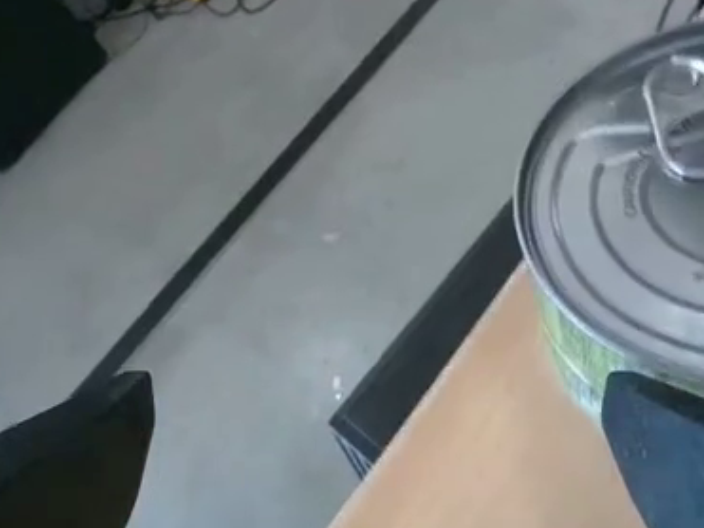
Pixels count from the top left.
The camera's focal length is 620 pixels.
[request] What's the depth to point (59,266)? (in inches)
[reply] About 69.1 in.
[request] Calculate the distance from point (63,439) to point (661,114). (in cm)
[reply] About 12.5 cm.
